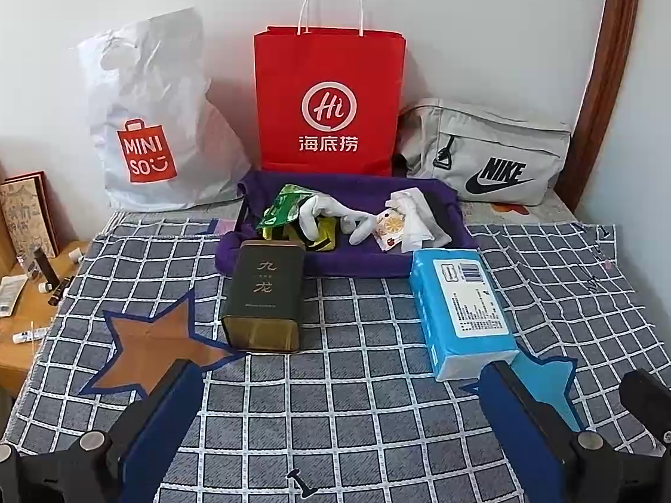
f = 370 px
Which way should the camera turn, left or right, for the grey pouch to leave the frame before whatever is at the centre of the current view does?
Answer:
left
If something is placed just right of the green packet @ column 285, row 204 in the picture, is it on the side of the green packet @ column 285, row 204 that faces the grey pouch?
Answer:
yes
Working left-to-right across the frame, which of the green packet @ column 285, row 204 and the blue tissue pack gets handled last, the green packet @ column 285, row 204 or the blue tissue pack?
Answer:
the blue tissue pack
